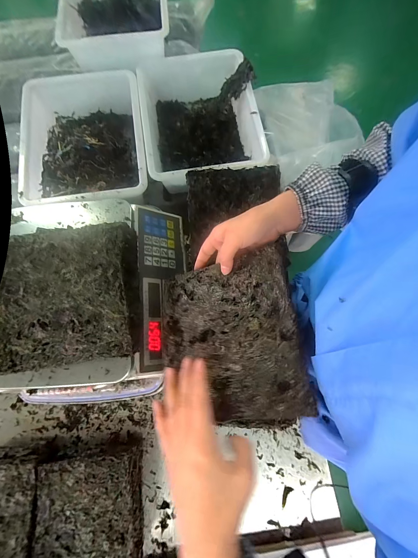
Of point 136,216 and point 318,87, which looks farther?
point 318,87

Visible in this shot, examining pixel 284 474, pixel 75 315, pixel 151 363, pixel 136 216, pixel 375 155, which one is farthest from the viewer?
pixel 284 474

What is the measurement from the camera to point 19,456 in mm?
530

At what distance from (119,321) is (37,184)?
0.469 metres

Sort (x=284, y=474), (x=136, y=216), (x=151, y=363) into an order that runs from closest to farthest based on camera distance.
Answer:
(x=151, y=363), (x=136, y=216), (x=284, y=474)

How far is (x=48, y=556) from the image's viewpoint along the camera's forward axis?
18.25 inches

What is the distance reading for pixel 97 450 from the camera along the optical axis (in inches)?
21.55

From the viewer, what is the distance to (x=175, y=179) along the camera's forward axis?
59.5 cm

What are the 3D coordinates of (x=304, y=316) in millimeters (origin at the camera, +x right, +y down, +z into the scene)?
(160, 63, 427)

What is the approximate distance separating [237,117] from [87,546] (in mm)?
1015

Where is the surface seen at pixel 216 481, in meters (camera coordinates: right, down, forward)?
(0.006, 0.178, 0.224)

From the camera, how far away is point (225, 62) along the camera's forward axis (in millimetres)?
658

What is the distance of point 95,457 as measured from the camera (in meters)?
0.515

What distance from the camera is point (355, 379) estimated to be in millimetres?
206

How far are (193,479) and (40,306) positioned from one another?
291 millimetres

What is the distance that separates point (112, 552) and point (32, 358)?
423mm

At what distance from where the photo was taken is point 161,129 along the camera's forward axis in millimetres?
698

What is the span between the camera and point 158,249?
19.92 inches

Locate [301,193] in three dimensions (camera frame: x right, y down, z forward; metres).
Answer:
(0.113, -0.104, 0.313)

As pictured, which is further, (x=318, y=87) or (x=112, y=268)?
(x=318, y=87)

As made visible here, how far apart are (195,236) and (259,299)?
0.216 meters

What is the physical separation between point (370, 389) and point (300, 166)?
968 millimetres

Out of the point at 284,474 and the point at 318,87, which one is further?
the point at 318,87
